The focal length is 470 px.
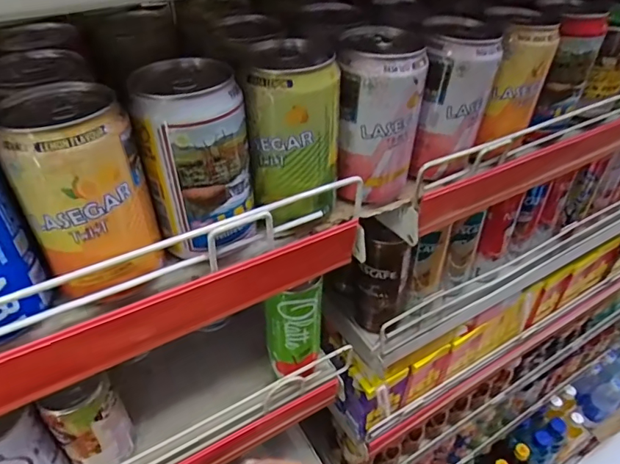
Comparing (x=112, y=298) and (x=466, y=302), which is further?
(x=466, y=302)

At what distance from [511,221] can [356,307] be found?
0.647 feet

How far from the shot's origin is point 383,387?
1.833ft

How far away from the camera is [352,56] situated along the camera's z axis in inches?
11.56

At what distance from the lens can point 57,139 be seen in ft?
0.71

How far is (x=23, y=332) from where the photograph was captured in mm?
263

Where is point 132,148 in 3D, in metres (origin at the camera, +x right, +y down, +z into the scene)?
(-0.096, -0.045, 0.254)

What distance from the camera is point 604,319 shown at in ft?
3.39

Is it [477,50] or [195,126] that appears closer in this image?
[195,126]

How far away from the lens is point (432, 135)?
1.159ft

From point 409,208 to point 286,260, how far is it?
0.12m

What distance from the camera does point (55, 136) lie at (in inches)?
8.51

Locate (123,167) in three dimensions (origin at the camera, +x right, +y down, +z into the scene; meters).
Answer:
(-0.097, -0.034, 0.243)

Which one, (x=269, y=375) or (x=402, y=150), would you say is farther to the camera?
(x=269, y=375)

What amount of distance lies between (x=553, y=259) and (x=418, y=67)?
46.9 cm

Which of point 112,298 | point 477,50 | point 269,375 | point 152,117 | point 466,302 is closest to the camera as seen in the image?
point 152,117

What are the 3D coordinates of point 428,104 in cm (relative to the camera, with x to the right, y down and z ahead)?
(8.6, -9.2, 33.9)

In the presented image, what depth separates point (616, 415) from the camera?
135.4 centimetres

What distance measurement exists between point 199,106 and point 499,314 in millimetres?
530

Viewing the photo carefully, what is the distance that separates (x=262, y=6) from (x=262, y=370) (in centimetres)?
34.0

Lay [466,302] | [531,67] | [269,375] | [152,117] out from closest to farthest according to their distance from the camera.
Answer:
[152,117], [531,67], [269,375], [466,302]

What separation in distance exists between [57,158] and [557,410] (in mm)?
1344

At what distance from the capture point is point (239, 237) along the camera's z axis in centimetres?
31.2
